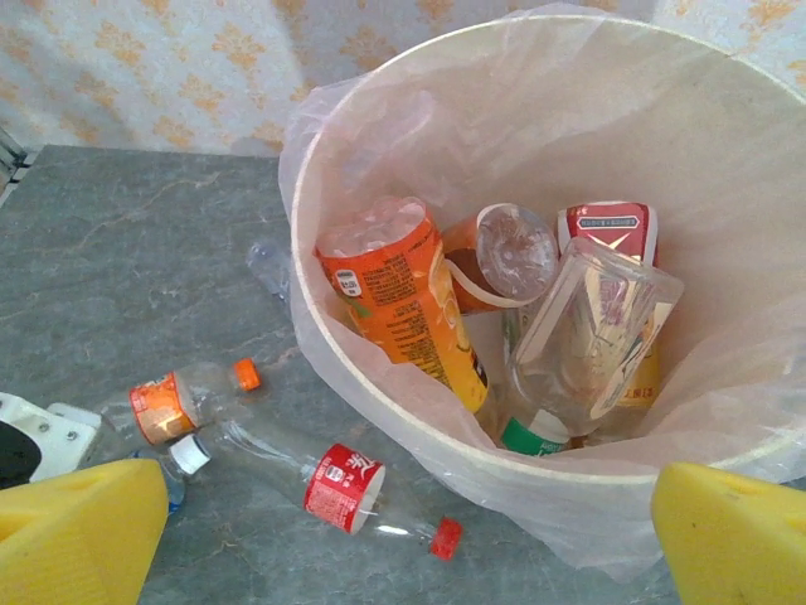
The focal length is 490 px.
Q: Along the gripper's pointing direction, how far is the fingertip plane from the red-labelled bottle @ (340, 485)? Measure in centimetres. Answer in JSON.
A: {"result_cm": 22.0}
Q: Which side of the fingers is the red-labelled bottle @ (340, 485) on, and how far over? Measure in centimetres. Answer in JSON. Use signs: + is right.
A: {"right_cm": -5.5}
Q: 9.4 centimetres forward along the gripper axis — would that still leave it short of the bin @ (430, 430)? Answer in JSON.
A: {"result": false}
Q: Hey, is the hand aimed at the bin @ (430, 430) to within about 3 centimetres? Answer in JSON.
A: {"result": false}
